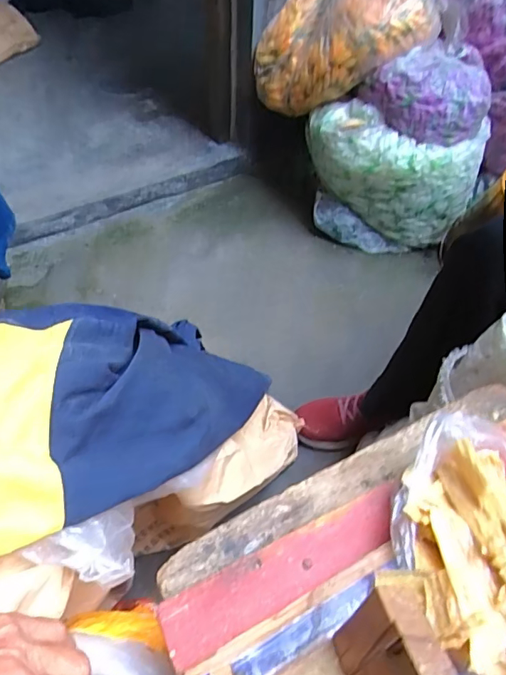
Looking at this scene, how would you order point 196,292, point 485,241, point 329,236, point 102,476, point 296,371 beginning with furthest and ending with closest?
point 329,236
point 196,292
point 296,371
point 485,241
point 102,476

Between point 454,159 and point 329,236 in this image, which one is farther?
point 329,236

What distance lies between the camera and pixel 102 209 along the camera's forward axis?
123.4 centimetres

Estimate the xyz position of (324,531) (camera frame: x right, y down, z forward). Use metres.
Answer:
(0.049, 0.133, 0.331)

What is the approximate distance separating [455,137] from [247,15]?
26.04 inches

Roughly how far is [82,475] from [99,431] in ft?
0.129

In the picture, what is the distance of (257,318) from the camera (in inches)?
42.27

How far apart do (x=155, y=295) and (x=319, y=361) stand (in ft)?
1.300

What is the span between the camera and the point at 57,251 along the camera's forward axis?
3.785 ft

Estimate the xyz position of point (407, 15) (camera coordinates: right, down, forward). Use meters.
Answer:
(0.325, -0.676, 1.029)

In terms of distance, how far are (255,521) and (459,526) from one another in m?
0.135

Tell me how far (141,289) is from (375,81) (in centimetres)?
69.6

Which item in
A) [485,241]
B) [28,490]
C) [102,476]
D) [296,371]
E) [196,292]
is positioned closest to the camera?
[28,490]

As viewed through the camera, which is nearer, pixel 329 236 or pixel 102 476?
pixel 102 476

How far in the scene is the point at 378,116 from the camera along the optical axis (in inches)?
43.14

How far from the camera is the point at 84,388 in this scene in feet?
1.394

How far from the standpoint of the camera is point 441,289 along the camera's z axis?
68.2cm

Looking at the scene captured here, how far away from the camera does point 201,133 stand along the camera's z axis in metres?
1.456

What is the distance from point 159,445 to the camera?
0.477 meters

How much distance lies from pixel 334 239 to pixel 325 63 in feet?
1.277

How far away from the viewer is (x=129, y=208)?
1.259 meters

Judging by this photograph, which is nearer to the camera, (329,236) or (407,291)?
(407,291)

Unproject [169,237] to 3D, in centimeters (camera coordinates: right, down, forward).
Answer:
(-21.1, -25.0, 121.6)
